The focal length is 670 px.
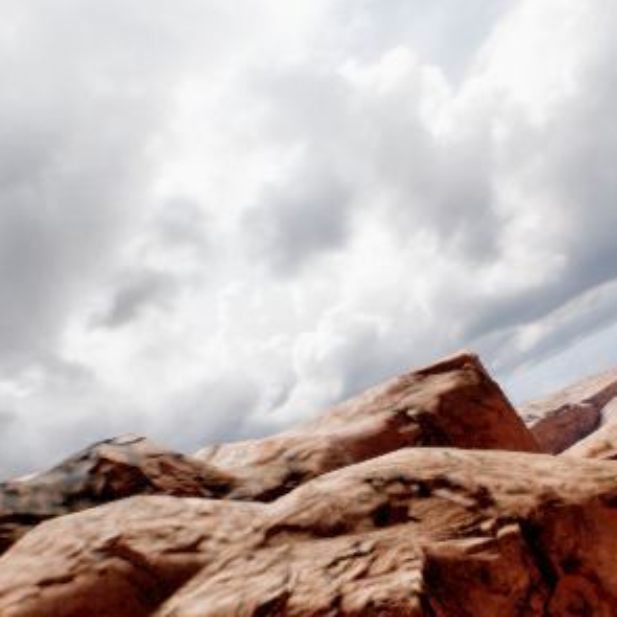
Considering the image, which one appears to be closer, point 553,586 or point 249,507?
point 553,586

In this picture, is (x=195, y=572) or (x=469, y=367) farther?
(x=469, y=367)

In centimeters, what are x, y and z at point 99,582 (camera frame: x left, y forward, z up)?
(475, 1519, -640)

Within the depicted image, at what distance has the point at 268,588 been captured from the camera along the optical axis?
14069 mm

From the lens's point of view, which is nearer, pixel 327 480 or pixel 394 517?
pixel 394 517

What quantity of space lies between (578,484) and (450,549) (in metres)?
5.66

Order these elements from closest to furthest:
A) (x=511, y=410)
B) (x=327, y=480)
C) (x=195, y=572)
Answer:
(x=195, y=572)
(x=327, y=480)
(x=511, y=410)

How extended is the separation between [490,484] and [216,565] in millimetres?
7684

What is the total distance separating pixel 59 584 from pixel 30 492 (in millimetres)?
5277

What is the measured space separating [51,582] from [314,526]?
244 inches

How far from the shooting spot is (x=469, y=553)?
1443 centimetres

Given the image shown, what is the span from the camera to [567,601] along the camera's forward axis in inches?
598

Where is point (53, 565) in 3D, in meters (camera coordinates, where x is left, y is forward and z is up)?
(6.04, 16.05, -6.29)

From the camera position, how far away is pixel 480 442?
24.7 m

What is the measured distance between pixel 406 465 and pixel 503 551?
4785 mm

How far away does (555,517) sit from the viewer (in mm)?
16432

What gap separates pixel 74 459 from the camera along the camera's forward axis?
21944 mm

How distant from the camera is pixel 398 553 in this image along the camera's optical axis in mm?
14442

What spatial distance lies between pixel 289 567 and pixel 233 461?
9169mm

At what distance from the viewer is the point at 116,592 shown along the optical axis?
1491cm

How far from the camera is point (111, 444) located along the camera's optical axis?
22674mm

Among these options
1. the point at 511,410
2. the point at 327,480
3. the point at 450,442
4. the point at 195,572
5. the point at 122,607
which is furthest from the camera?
the point at 511,410

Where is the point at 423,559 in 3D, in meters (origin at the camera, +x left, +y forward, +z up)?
(-2.60, 14.19, -5.75)
